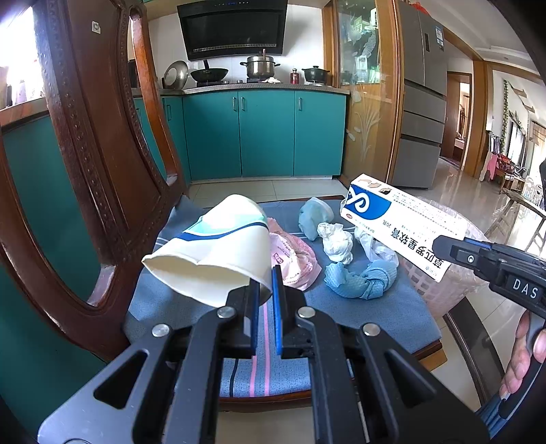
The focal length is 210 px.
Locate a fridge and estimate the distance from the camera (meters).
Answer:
(423, 95), 1.140 meters

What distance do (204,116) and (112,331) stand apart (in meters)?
1.526

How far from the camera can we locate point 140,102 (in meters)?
0.719

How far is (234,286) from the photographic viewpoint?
134mm

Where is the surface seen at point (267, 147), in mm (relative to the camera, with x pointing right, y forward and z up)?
(20, 1541, 562)

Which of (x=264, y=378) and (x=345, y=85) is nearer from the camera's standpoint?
(x=264, y=378)

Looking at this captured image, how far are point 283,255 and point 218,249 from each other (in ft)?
0.601

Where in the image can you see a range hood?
[232, 29]

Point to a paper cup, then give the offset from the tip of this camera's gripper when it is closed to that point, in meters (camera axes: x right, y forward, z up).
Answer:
[218,252], offset (-0.027, -0.010, 0.016)

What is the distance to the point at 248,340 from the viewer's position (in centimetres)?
6.7

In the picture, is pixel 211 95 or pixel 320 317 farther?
pixel 211 95

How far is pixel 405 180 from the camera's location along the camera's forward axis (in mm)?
1572

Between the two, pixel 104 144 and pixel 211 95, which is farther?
pixel 211 95

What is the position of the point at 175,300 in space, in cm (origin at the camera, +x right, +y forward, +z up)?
(-12.6, 26.4, -11.3)

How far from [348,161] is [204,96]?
122.4cm

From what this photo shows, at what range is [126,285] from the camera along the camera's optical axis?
194mm

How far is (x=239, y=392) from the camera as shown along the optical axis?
0.499 ft

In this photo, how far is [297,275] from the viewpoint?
0.267 meters

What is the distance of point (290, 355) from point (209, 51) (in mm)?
2105

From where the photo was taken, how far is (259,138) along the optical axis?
149.6 centimetres
